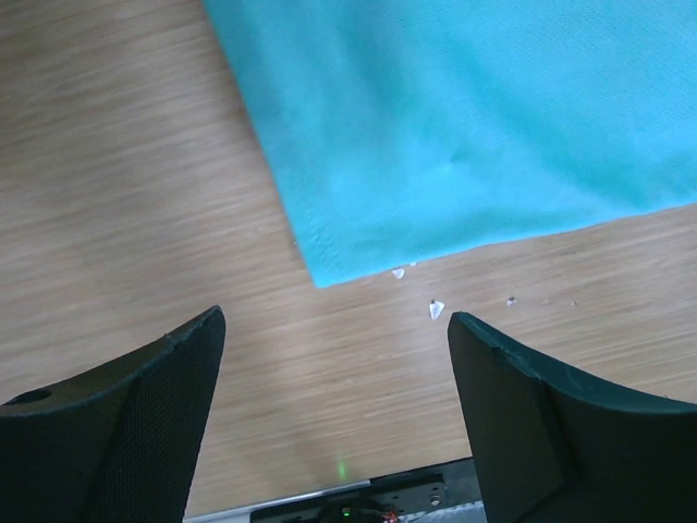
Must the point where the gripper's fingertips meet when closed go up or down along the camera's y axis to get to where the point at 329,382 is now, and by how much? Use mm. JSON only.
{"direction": "down", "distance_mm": 66}

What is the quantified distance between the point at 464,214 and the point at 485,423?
0.12 m

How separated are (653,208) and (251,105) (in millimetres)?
202

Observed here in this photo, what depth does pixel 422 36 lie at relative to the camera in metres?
0.16

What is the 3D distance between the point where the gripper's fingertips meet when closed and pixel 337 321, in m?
0.11

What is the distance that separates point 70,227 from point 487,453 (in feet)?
0.65

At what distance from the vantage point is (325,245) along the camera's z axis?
8.24 inches

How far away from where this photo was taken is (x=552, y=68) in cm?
17.2

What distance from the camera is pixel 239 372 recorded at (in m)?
0.28

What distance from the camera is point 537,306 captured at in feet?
0.89

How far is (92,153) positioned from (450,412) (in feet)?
1.00

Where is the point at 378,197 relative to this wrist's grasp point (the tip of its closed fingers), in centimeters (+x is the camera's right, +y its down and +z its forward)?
(1.7, -4.9, 5.3)

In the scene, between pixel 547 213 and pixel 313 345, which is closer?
pixel 547 213

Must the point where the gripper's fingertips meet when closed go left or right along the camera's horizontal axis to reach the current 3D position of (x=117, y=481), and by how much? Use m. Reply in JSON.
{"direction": "left", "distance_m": 0.039}

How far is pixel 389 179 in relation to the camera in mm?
197

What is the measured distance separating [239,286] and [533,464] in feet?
0.58

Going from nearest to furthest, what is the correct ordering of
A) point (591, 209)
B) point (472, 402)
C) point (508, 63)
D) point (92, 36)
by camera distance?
point (472, 402) < point (92, 36) < point (508, 63) < point (591, 209)

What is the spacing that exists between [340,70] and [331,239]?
0.254 feet

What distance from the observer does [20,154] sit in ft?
0.56

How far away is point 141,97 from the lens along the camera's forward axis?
16.2cm

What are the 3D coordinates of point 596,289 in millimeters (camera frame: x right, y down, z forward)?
(156, 16, 268)

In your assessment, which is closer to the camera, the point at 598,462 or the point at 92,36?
the point at 598,462

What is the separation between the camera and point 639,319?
0.29 meters

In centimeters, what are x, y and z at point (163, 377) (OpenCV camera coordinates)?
(-4.3, 2.6, 9.8)

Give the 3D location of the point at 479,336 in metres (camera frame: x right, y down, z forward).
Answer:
(0.036, 0.020, 0.118)

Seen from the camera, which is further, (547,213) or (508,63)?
(547,213)

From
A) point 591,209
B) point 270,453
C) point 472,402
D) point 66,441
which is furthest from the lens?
point 270,453
